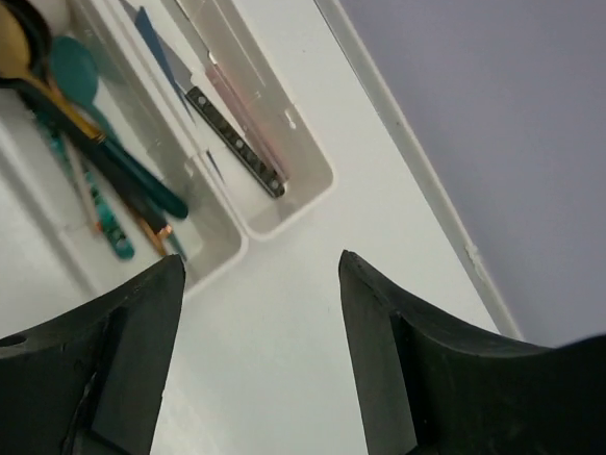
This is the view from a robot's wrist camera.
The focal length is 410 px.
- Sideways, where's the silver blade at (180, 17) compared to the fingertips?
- left 0.074 metres
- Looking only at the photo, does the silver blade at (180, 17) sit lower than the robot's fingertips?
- no
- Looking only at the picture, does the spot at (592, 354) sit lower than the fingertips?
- yes
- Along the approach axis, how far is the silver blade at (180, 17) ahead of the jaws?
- ~0.266 metres
